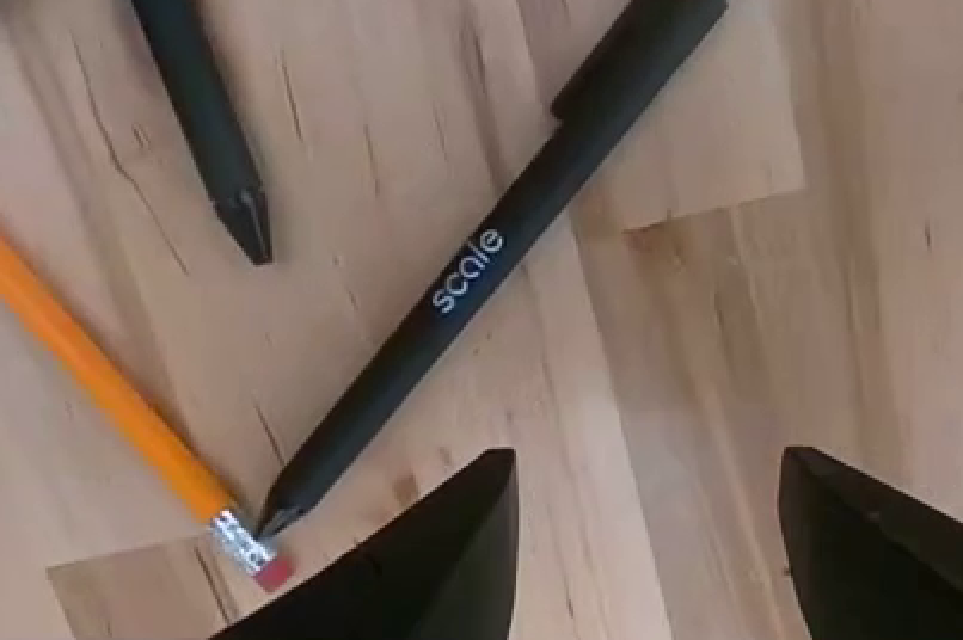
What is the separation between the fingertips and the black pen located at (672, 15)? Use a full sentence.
The gap between the jaw tips and the black pen located at (672, 15) is about 7.7 cm.

